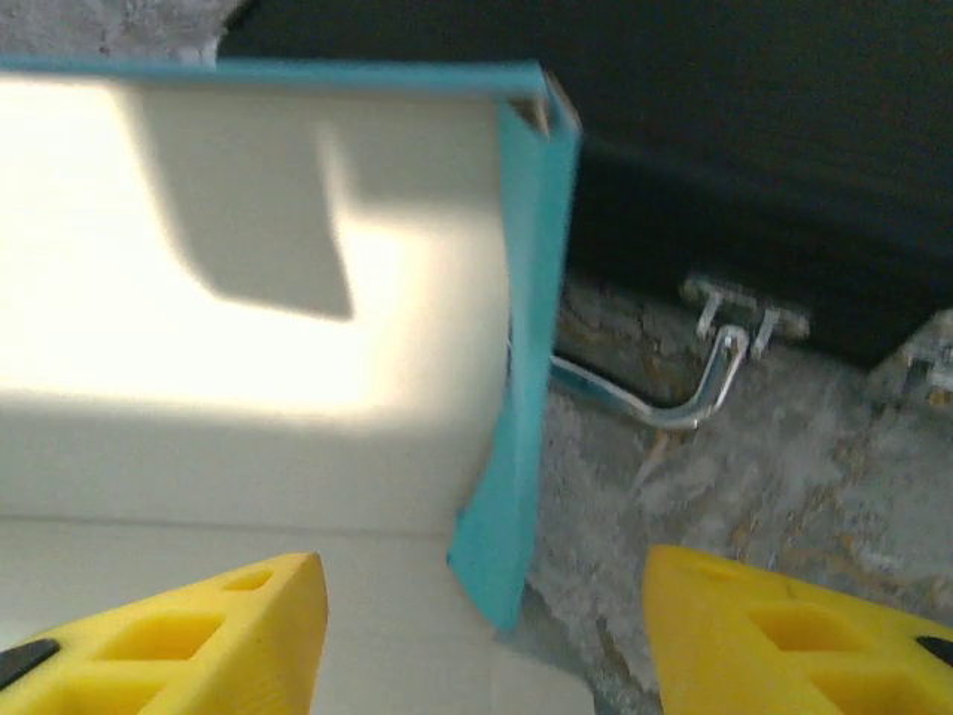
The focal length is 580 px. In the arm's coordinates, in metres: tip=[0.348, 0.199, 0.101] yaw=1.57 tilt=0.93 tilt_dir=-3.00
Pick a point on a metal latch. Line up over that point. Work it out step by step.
Metal latch: at (746, 313)
Spot straight below the gripper: (539, 610)
Offset right in the picture ~ 0.065 m
Offset up in the picture ~ 0.070 m
Picture right, in the arm's axes = (cos(yaw), sin(yaw)) = (cos(1.57), sin(1.57)) = (0.001, 1.000)
Picture up, in the arm's axes = (-sin(yaw), cos(yaw)) = (-1.000, 0.001)
Move = offset right * picture right + offset up * picture up = 0.065 * (0.001, 1.000) + 0.070 * (-1.000, 0.001) = (-0.070, 0.065) m
Goal = tip + move = (0.348, 0.199) + (-0.070, 0.065) = (0.278, 0.264) m
Distance to move = sqrt((-0.070)**2 + 0.065**2) = 0.096 m
Already lined up (within 0.02 m)? 0.096 >= 0.02, so no
